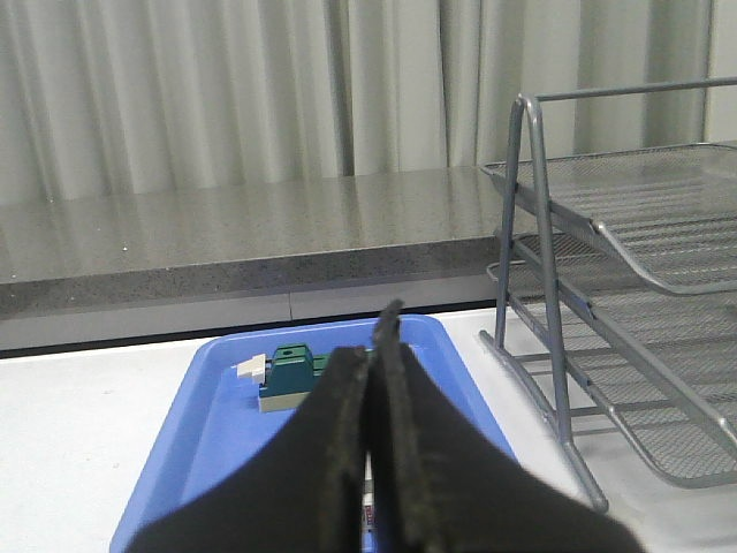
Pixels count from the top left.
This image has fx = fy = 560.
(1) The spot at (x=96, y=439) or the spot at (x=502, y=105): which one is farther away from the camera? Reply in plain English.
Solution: Between the spot at (x=96, y=439) and the spot at (x=502, y=105), the more distant from the lens is the spot at (x=502, y=105).
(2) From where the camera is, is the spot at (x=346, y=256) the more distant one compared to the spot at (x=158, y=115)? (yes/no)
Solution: no
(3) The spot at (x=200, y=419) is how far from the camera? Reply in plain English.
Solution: From the lens, the spot at (x=200, y=419) is about 0.506 m away.
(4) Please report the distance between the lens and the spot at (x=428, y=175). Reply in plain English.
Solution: Along the camera's viewing axis, the spot at (x=428, y=175) is 1.170 m out.
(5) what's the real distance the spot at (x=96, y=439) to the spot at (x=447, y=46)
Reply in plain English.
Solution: Going straight from the spot at (x=96, y=439) to the spot at (x=447, y=46) covers 1.010 m.
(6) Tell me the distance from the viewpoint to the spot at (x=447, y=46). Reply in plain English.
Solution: In camera coordinates, the spot at (x=447, y=46) has a depth of 1.207 m.
